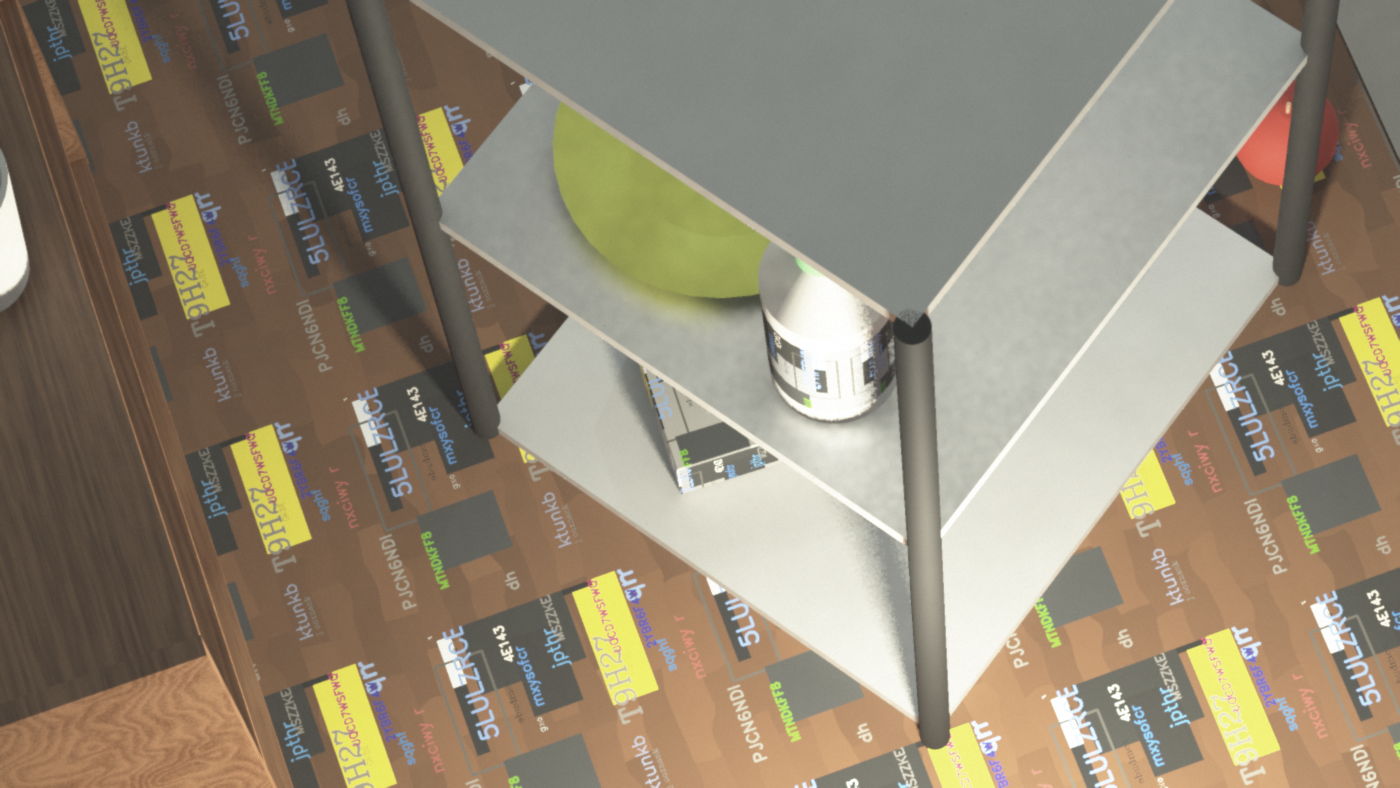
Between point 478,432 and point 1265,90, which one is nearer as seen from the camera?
point 1265,90

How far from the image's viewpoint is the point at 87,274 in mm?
2493

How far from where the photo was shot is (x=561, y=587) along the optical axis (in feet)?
8.679

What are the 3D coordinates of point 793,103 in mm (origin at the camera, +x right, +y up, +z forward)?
(41, 129, 2095)

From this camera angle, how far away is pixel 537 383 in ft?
8.797

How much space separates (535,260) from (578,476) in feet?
0.953

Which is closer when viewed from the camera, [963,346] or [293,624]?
[963,346]

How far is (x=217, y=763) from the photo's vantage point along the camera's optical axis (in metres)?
2.323

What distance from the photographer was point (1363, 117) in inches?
107.09

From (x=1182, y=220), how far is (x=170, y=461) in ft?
2.065

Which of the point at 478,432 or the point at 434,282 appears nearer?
the point at 434,282

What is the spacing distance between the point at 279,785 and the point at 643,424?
289 millimetres

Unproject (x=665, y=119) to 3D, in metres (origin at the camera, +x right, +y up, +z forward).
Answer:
(-0.015, 0.122, 2.096)

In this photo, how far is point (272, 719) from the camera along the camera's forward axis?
2.628 m

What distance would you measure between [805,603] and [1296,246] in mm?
338

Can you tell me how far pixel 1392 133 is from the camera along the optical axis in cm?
356.2

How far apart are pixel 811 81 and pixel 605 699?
24.16 inches

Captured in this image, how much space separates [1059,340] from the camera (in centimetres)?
235.8

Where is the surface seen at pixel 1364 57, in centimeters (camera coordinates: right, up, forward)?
(50.3, 25.5, 358.6)

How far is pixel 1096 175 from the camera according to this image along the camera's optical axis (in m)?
2.390

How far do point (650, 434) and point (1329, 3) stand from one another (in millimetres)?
512
